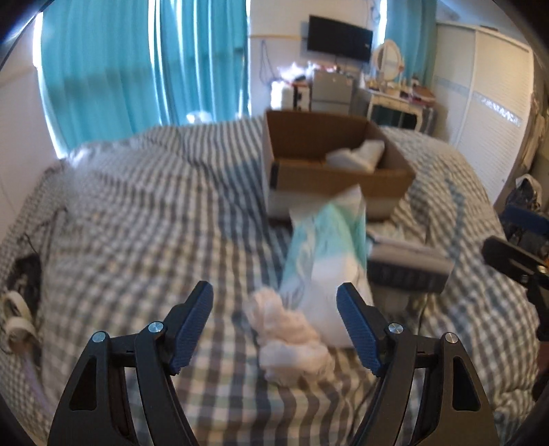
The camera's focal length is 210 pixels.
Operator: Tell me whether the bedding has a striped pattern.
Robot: Yes, the bedding has a striped pattern.
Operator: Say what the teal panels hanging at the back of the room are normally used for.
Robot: They are curtains, normally used to cover windows and block light.
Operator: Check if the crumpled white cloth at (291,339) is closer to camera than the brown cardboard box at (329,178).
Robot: yes
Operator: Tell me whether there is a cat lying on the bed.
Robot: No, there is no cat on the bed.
